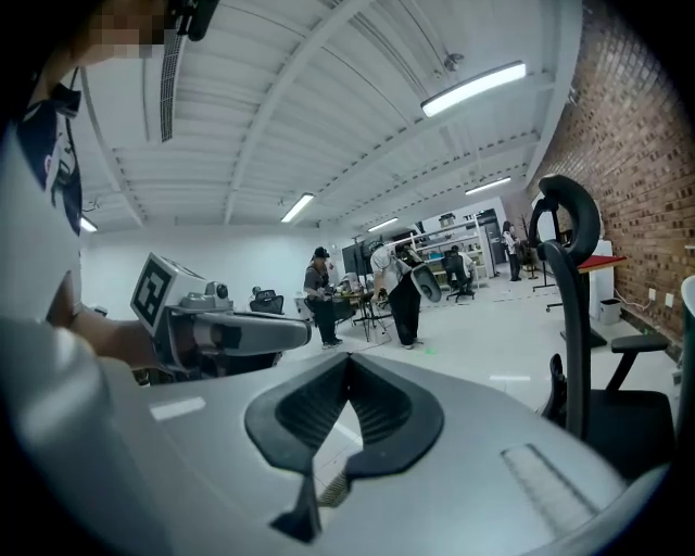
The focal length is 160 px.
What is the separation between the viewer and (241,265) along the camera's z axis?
3.280 metres

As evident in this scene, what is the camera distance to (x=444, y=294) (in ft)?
13.164

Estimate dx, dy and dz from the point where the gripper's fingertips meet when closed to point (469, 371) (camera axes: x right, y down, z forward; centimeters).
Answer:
(104.4, 80.8, 101.3)

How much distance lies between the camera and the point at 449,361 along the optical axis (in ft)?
4.537

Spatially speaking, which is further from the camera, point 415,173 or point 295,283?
point 295,283

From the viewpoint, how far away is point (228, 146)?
1.425 m

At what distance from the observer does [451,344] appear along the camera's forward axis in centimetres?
165.8

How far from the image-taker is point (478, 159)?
2277mm

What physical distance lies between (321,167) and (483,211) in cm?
453.6

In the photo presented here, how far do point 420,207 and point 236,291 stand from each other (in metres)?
5.554

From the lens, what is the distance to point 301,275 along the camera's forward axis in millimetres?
4271

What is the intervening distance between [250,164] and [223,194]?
0.961 metres

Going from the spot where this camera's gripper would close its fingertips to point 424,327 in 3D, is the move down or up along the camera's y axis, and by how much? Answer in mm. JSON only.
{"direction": "down", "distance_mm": 788}

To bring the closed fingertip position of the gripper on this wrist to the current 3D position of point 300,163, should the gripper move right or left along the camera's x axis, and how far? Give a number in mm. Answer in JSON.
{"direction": "left", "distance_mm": 801}

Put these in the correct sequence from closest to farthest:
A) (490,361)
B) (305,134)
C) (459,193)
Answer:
(490,361)
(305,134)
(459,193)

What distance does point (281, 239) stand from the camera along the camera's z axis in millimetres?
3994

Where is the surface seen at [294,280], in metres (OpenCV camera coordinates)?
(-1.490, 0.173, 4.132)

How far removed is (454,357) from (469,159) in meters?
3.499

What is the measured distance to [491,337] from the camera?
58.93 inches

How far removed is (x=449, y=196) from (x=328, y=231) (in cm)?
375.1

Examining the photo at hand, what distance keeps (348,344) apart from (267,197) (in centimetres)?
313.5

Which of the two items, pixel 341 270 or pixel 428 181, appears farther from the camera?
pixel 341 270

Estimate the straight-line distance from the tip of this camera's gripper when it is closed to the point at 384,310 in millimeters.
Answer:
4074

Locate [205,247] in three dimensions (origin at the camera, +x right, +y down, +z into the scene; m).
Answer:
(-3.126, -0.581, 2.782)

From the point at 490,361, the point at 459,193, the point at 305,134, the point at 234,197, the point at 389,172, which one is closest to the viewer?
the point at 490,361

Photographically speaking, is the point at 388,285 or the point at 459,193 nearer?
the point at 388,285

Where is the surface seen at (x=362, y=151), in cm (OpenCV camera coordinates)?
(16.5, -194.3, 222.1)
